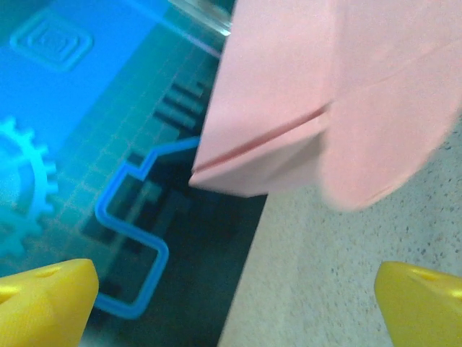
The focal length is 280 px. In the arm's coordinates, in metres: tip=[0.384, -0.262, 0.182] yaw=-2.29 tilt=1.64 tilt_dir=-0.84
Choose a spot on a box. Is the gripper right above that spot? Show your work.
Box: at (317, 94)
Where the gripper would land: below the picture
Offset right in the picture: about 0.062 m
Offset up in the picture: about 0.016 m
Picture right, in the arm's axes = (cos(yaw), sin(yaw)) = (cos(-2.29), sin(-2.29)) = (-0.659, -0.752)
Picture up, in the arm's axes = (-sin(yaw), cos(yaw)) = (0.752, -0.659)
Move = offset right * picture right + offset up * picture up = 0.062 * (-0.659, -0.752) + 0.016 * (0.752, -0.659) = (-0.029, -0.057) m
Target = tip + move = (0.384, -0.262) + (-0.029, -0.057) = (0.355, -0.319) m
Length of the move = sqrt((-0.029)^2 + (-0.057)^2) = 0.064 m
Lined up (within 0.02 m)? 0.064 >= 0.02, so no
